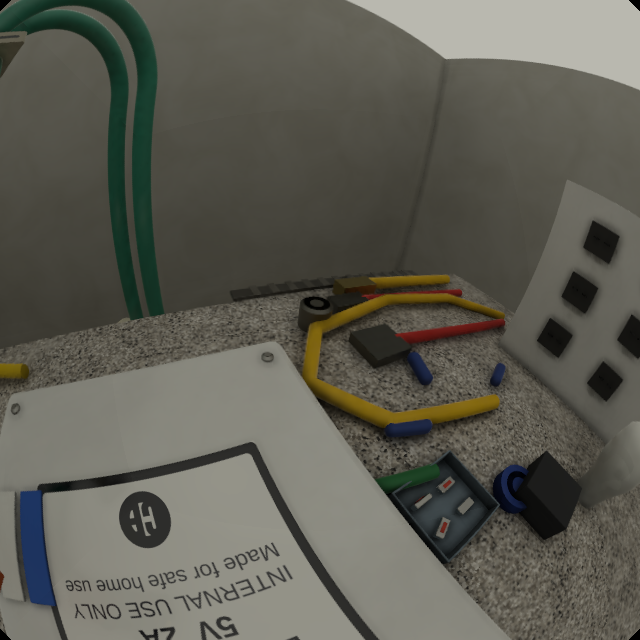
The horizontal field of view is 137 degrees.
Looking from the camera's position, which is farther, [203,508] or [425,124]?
[425,124]

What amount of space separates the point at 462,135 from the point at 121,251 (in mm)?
2419

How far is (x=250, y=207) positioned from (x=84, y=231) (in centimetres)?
106.3

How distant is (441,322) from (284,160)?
1.409 meters

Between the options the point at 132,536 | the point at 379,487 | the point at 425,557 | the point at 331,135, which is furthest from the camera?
the point at 331,135

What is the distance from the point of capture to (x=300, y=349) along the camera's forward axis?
20.01 inches

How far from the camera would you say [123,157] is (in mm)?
567

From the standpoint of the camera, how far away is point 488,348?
2.003 feet

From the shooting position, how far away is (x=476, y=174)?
1.640m

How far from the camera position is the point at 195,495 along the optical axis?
0.705 feet

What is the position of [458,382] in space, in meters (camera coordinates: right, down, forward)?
(0.284, 0.128, 0.489)

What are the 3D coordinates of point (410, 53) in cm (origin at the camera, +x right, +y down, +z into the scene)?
(71.6, -210.8, 127.7)

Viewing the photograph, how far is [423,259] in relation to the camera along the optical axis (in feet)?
7.614

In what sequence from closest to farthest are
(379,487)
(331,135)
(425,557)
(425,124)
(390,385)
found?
1. (425,557)
2. (379,487)
3. (390,385)
4. (331,135)
5. (425,124)

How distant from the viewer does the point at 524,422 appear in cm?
40.6

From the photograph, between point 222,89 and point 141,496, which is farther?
point 222,89

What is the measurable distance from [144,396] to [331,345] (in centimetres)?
35.4

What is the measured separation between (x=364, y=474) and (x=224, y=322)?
40.6 cm

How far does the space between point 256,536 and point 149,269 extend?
808 mm

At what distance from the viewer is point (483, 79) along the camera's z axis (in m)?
1.228

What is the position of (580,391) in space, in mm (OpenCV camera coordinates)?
(638, 175, 418)

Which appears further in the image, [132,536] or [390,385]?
[390,385]

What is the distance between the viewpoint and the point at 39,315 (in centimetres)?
107.8
